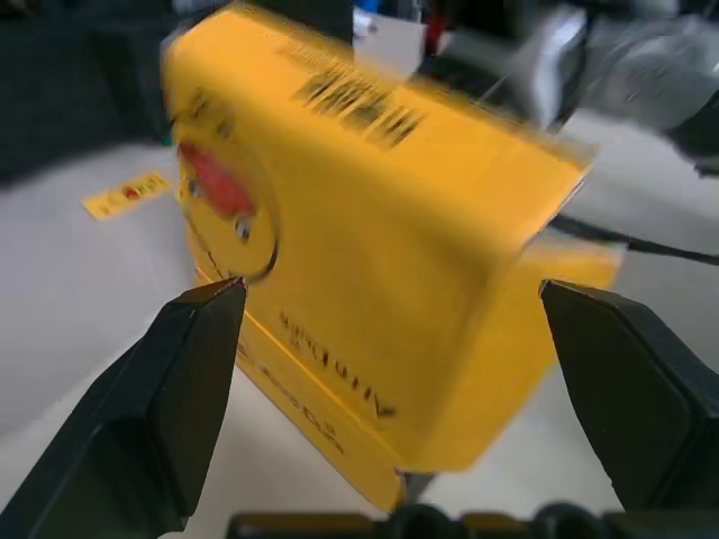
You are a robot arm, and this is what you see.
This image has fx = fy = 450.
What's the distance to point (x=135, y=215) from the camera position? around 404mm
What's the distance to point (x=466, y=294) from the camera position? around 114mm
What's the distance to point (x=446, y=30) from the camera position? around 200mm
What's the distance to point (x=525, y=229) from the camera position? around 105mm
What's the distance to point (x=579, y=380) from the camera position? around 86mm
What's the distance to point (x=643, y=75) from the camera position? around 237mm
